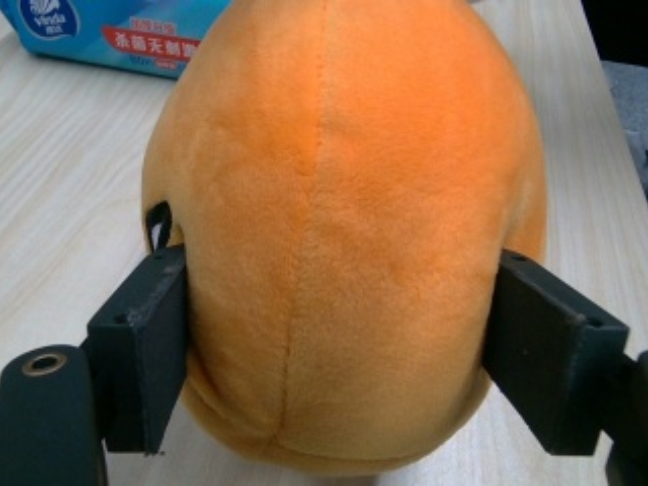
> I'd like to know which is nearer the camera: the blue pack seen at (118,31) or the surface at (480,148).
surface at (480,148)
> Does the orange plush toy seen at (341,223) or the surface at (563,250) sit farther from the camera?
surface at (563,250)
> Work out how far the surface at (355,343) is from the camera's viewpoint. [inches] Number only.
2.7
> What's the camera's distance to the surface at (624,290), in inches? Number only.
7.7
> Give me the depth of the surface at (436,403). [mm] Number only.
77
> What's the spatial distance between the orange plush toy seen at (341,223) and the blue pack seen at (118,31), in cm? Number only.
23.0
